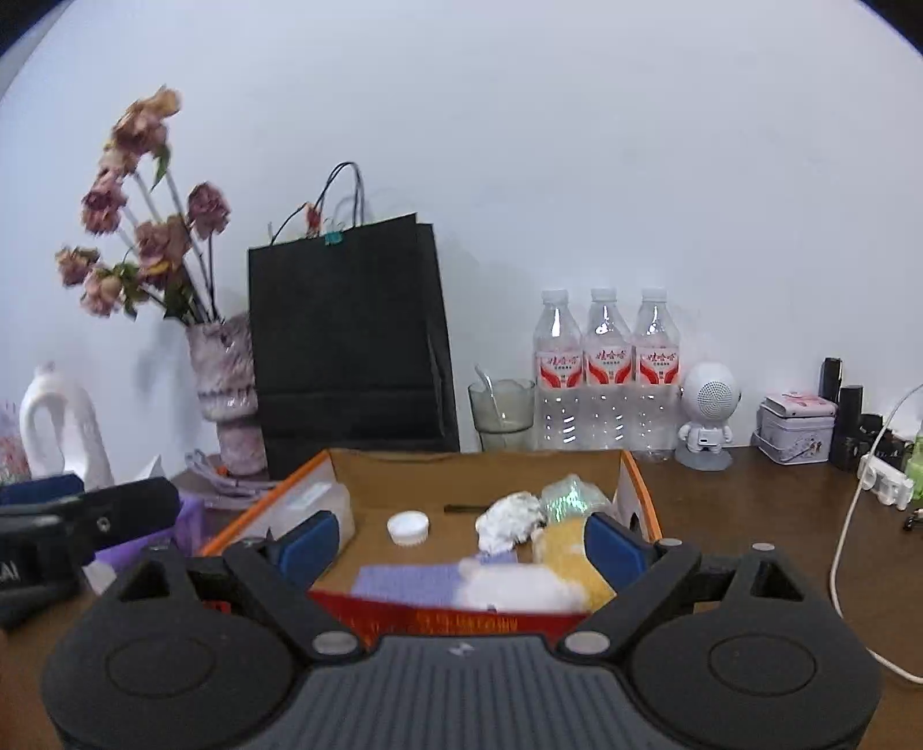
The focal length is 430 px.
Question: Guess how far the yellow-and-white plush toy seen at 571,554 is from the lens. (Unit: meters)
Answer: The camera is 0.281m from the yellow-and-white plush toy seen at 571,554.

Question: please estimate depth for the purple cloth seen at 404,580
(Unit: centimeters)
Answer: Maybe 34.4cm.

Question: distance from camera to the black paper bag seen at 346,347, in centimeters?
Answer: Looks like 50.3cm.

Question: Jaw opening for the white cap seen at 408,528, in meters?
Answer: The white cap seen at 408,528: about 0.041m.

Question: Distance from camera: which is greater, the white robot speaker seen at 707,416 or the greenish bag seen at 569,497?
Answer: The white robot speaker, I'd say.

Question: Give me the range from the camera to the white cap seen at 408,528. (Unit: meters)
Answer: Close to 0.407m.

